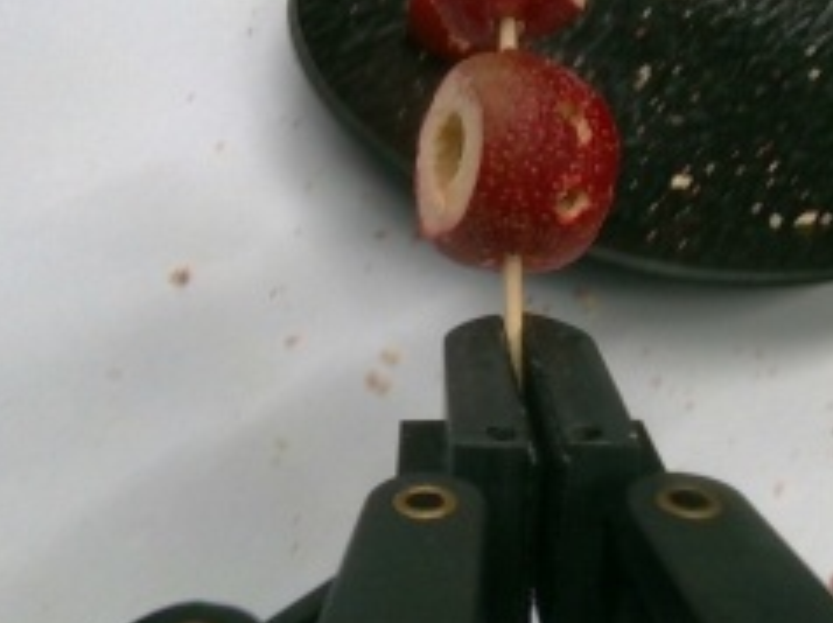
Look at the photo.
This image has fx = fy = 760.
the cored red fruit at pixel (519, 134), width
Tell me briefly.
About 2.3 cm, judging by the image.

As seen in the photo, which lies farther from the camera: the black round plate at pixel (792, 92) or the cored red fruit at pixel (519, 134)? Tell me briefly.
It's the black round plate.

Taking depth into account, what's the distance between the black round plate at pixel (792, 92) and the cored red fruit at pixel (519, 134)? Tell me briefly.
Estimated: 19.7 cm.

